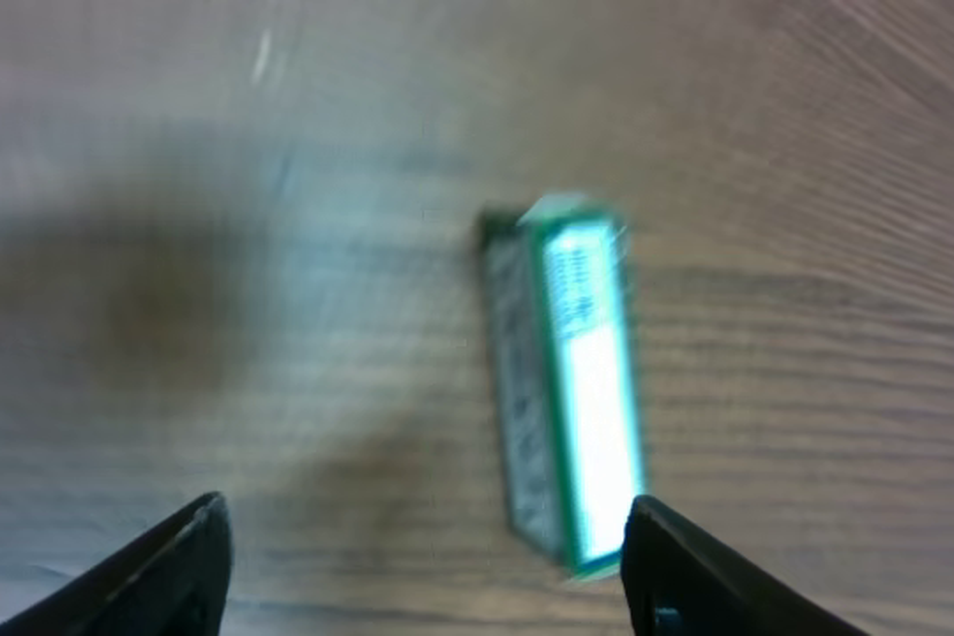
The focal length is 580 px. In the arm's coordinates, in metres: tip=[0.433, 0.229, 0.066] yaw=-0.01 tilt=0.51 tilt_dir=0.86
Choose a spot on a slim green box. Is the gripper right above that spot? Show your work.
Slim green box: at (553, 248)
Spot straight below the gripper: (339, 428)
Offset right in the image ≈ 0.049 m
Offset up in the image ≈ 0.049 m
Image right, in the arm's axes = (cos(yaw), sin(yaw)) = (cos(-0.01), sin(-0.01)) = (1.000, -0.010)
Image up, in the arm's axes = (-sin(yaw), cos(yaw)) = (0.010, 1.000)
Move = offset right · image right + offset up · image up = 0.049 · (1.000, -0.010) + 0.049 · (0.010, 1.000) = (0.049, 0.049) m
Goal = tip + move = (0.433, 0.229) + (0.049, 0.049) = (0.482, 0.278) m
Length of the move = √(0.049² + 0.049²) = 0.069 m
Lined up (within 0.02 m)? 0.069 ≥ 0.02, so no
